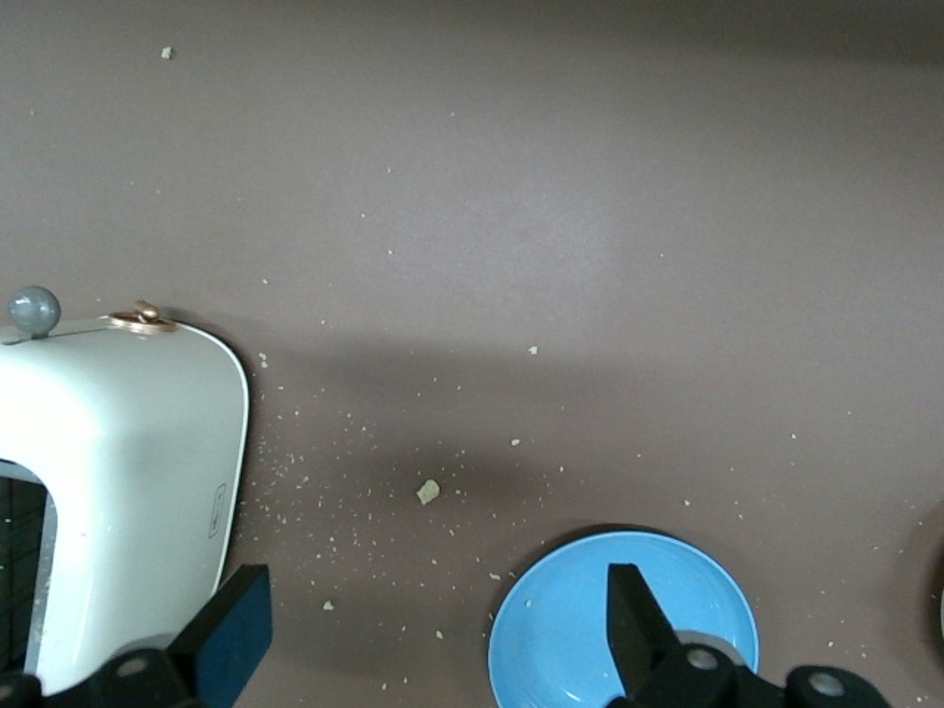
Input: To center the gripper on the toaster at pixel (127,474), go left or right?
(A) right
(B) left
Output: B
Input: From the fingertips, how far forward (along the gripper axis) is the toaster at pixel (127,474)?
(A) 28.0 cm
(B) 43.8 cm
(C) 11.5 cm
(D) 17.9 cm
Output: C
